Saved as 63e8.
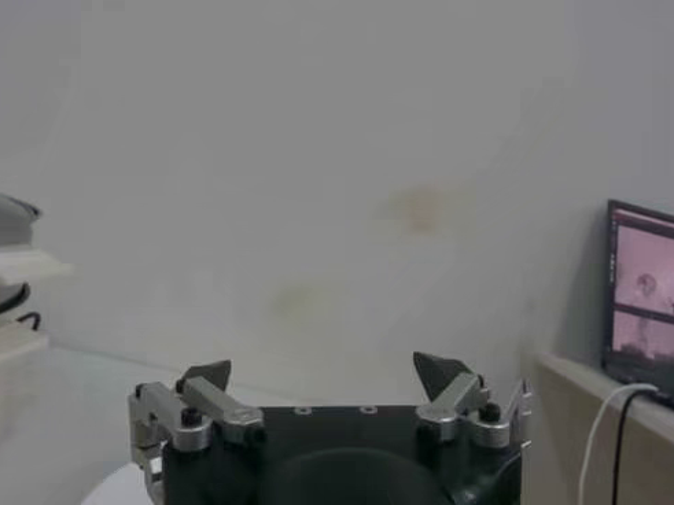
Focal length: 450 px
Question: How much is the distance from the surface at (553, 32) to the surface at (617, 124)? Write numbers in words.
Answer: seven inches

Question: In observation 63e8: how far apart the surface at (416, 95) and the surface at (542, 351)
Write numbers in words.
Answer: seventeen inches

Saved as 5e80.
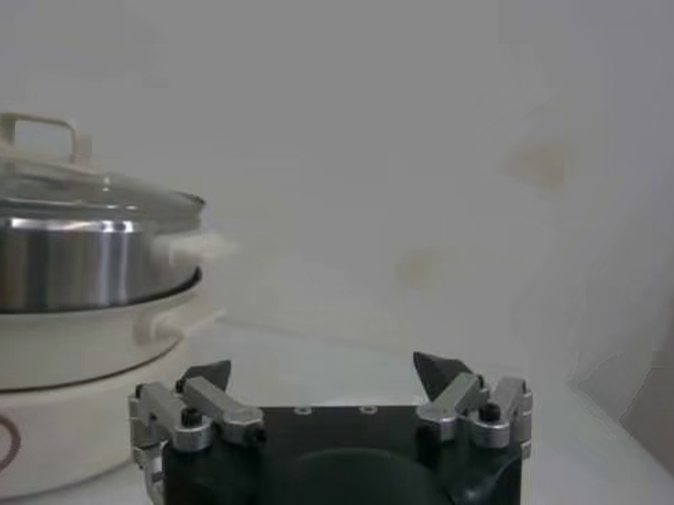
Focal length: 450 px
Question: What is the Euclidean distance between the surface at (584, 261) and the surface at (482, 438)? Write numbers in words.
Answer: twenty-four inches

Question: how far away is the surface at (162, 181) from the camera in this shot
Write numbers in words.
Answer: twenty-eight inches

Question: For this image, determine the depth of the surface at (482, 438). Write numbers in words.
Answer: six inches

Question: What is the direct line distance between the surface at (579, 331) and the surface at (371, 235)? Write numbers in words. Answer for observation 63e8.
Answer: fifteen inches

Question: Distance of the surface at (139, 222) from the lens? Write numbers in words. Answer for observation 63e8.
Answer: twenty-five inches

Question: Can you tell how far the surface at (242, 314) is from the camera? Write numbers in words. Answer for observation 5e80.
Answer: twenty-nine inches

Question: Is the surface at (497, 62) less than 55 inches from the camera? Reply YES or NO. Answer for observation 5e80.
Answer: YES

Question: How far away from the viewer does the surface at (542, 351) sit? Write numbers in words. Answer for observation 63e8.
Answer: twenty-nine inches

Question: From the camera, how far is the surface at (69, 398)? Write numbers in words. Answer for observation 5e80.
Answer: twelve inches

